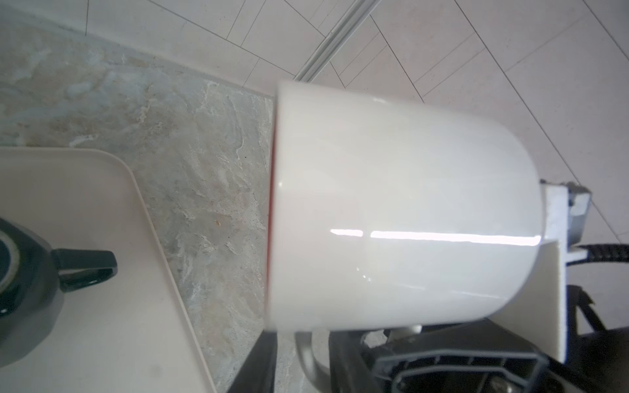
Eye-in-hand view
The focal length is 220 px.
Would shifting the white mug seen at [407, 213] to the right, in the camera's view, reduce its clearance from the black mug seen at [57, 272]?
Answer:
no
To close the horizontal gap between the black mug seen at [57, 272] and the gripper by moving only the black mug seen at [57, 272], should it be shifted left or right?
Answer:
right
Suppose the picture is drawn on a screen starting at its top row. Which shows up first, the black mug seen at [57, 272] or the white mug seen at [407, 213]?
Answer:
the white mug
Which fits the blank to make this false, farther from or closer to: 'the black mug seen at [57, 272] is ___ the camera than the white mug seen at [407, 213]'?
Answer:
closer to
